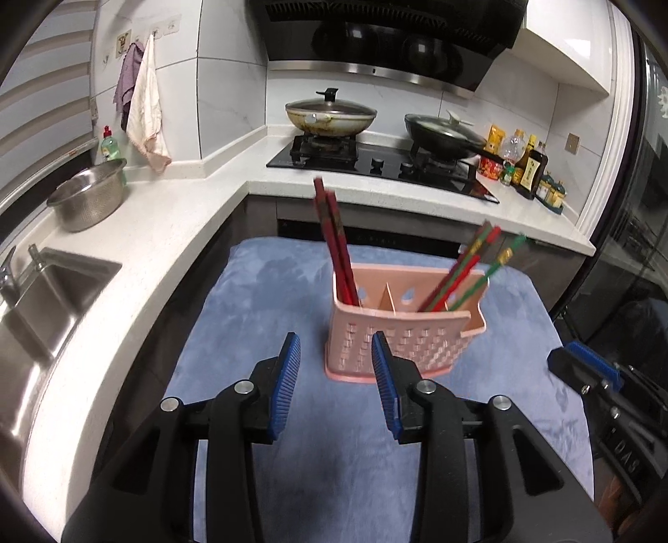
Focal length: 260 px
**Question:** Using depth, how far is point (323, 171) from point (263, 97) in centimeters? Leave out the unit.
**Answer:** 60

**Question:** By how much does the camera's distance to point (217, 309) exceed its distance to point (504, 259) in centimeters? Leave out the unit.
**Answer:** 17

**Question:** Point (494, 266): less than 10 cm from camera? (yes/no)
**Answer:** no

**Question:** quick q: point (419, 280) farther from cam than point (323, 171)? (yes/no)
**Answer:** no

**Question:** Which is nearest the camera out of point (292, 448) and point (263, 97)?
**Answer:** point (292, 448)

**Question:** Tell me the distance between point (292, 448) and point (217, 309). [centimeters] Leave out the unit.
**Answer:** 24

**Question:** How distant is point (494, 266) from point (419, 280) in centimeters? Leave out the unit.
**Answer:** 9

